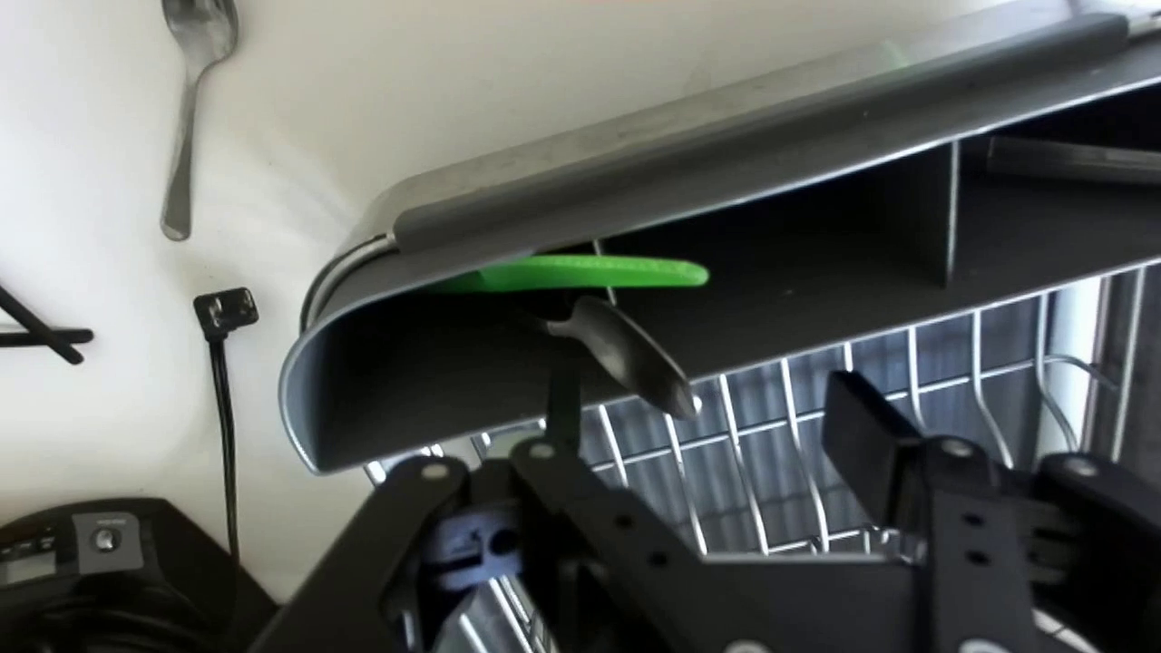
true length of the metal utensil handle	4.3 centimetres
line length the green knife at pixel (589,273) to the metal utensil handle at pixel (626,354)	2.4 centimetres
